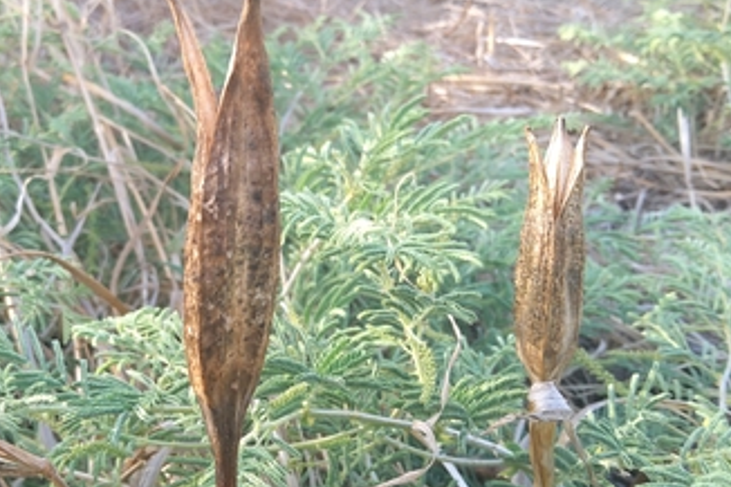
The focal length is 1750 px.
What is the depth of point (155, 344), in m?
0.47
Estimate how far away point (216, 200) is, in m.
0.30
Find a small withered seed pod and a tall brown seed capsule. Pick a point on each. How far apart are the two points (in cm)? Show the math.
Small withered seed pod: pixel (550, 270), depth ≈ 37.8 cm
Tall brown seed capsule: pixel (232, 283), depth ≈ 30.4 cm
Gap in the image plane ≈ 6.7 cm
Depth gap = 37.8 - 30.4 = 7.4 cm
Straight-line distance = √(gap in the image plane² + depth gap²) = √(6.7² + 7.4²) = 10.0 cm
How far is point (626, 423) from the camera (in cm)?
47.0
